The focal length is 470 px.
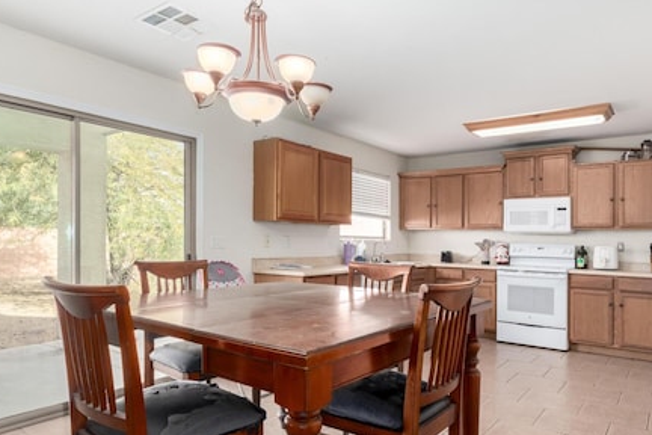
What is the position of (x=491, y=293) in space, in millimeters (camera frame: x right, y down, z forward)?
(1963, 908, 5445)

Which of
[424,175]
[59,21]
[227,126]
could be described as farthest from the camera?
[424,175]

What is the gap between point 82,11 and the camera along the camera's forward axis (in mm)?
2639

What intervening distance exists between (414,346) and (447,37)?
6.76 feet

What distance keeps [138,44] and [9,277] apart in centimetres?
167

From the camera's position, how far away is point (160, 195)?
3785 mm

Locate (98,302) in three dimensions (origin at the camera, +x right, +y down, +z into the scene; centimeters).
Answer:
(-64, 24, 133)

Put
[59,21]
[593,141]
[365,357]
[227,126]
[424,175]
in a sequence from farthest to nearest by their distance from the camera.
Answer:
[424,175], [593,141], [227,126], [59,21], [365,357]

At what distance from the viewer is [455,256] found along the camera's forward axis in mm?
6442

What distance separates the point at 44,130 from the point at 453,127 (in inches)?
149

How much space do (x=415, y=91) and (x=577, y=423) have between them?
2.70 meters

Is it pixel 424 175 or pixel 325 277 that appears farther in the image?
pixel 424 175

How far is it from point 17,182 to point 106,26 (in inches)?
44.4

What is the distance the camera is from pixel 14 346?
118 inches

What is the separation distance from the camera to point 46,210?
3.13 m

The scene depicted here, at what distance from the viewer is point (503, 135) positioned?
5.05 m

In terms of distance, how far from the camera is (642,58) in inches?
121

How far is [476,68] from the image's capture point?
10.9 ft

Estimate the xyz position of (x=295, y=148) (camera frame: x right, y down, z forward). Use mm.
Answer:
(-285, -638, 4400)

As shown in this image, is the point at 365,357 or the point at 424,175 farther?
the point at 424,175

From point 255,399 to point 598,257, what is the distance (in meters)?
4.28

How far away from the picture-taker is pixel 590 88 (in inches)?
144
